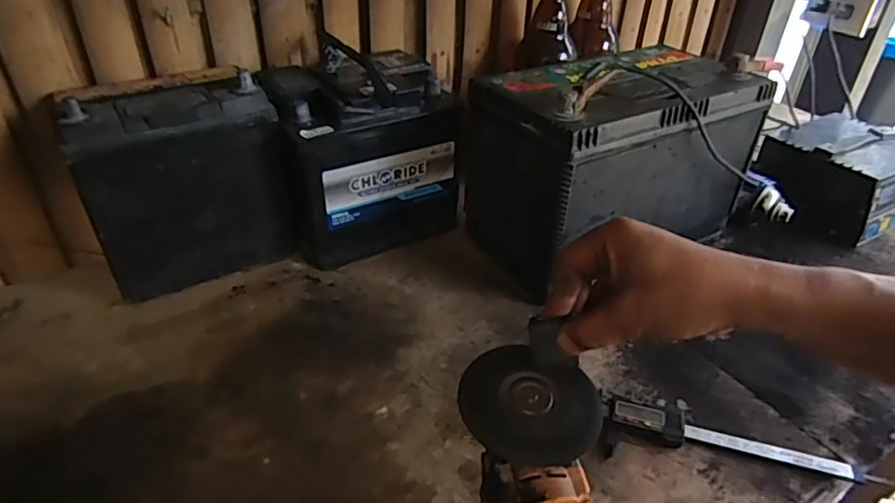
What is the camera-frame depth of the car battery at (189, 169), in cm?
62.0
